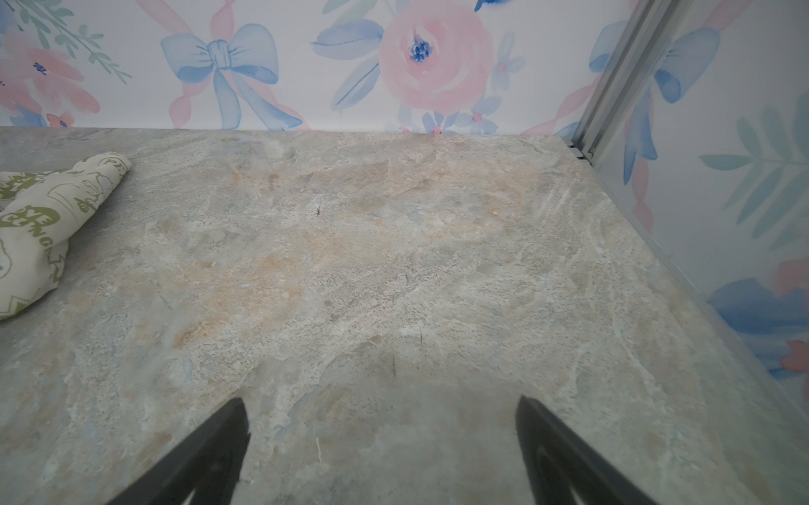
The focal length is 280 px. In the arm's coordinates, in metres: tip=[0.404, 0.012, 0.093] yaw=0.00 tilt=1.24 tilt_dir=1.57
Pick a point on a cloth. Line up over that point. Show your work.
Cloth: pixel (49, 202)
Spot straight below the gripper: (377, 464)
Error right in the picture ≈ -0.263 m
Error up in the picture ≈ 0.156 m
Picture right, in the arm's axes = (cos(yaw), sin(yaw)) = (cos(0.00), sin(0.00)) = (1.000, 0.000)
Picture up, in the arm's axes = (-sin(yaw), cos(yaw)) = (0.000, 1.000)
Move = error right × picture right + error up × picture up = -0.263 × (1.000, 0.000) + 0.156 × (0.000, 1.000) = (-0.263, 0.156) m
Goal = tip + move = (0.404, 0.012) + (-0.263, 0.156) = (0.141, 0.168) m
Distance to move = √((-0.263)² + 0.156²) = 0.306 m
Lined up before moving (within 0.02 m)? 0.306 ≥ 0.02, so no
